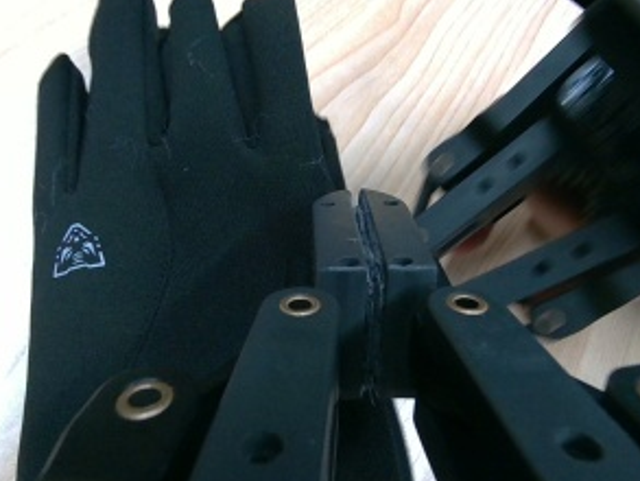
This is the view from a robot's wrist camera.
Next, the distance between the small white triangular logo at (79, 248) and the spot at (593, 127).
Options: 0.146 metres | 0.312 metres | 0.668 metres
0.146 metres
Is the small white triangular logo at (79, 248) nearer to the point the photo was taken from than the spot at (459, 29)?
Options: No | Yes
Yes
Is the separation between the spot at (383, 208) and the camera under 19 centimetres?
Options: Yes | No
Yes
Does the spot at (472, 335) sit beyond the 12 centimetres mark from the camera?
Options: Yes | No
No
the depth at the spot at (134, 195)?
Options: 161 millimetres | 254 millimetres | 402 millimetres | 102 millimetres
161 millimetres
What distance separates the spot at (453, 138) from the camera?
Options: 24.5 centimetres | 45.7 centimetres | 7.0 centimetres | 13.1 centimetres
13.1 centimetres
